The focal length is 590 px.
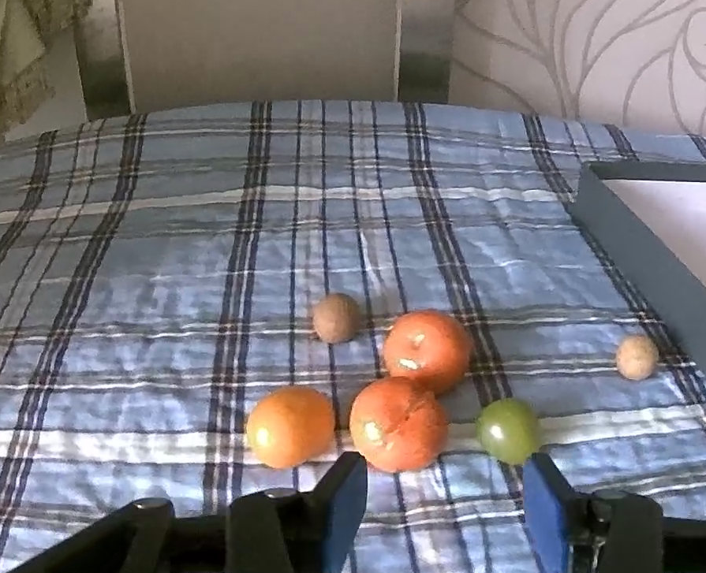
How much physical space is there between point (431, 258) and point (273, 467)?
17.0cm

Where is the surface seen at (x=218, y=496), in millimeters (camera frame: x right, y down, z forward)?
(-58, 85, 229)

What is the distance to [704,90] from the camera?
619 mm

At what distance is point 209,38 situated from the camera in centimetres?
55.5

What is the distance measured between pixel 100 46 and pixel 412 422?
0.53m

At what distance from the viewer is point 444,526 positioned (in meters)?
0.21

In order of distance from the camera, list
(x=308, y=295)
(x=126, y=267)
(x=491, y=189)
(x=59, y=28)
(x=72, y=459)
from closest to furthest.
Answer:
1. (x=72, y=459)
2. (x=308, y=295)
3. (x=126, y=267)
4. (x=491, y=189)
5. (x=59, y=28)

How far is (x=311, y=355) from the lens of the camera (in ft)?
0.97

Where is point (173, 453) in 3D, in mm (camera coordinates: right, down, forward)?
(-82, 72, 247)

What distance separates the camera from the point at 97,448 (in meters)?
0.25

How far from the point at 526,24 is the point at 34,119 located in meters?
0.54

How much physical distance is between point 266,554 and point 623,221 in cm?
32.2

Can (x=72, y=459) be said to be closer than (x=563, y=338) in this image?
Yes

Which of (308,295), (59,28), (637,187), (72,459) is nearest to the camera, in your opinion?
(72,459)

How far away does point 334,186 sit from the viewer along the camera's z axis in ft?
1.42

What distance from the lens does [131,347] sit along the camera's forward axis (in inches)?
11.86

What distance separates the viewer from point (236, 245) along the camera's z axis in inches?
14.74

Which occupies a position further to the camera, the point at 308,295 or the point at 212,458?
the point at 308,295

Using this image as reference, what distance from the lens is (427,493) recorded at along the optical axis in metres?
0.23

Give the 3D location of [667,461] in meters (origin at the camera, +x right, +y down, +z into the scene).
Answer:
(0.140, 0.078, 0.229)

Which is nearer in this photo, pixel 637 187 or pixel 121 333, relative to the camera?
pixel 121 333

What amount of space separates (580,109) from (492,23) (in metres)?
0.15

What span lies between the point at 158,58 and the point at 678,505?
596 millimetres
